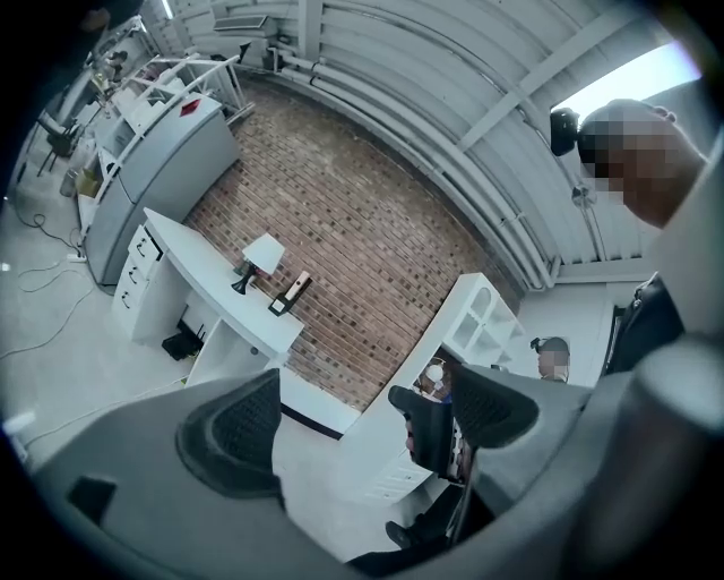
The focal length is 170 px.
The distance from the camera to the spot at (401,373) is 124cm.
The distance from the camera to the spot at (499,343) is 124cm.
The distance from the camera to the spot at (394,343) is 136cm.
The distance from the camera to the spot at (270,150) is 116cm.
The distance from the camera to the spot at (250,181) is 113cm.
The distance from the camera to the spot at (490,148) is 105cm.
